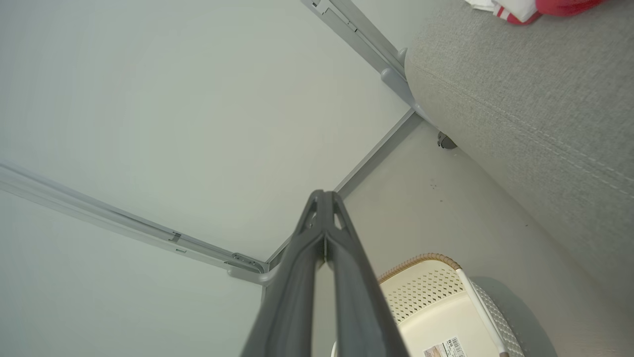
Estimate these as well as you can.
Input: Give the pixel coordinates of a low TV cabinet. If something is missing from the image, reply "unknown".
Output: unknown
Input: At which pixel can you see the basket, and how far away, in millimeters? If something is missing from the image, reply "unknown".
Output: x=421, y=290, 479mm
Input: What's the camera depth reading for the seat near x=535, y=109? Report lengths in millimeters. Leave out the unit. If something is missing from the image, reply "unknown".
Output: 199
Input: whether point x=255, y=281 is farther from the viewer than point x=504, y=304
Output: Yes
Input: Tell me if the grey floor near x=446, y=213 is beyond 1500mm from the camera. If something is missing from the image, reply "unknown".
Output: No
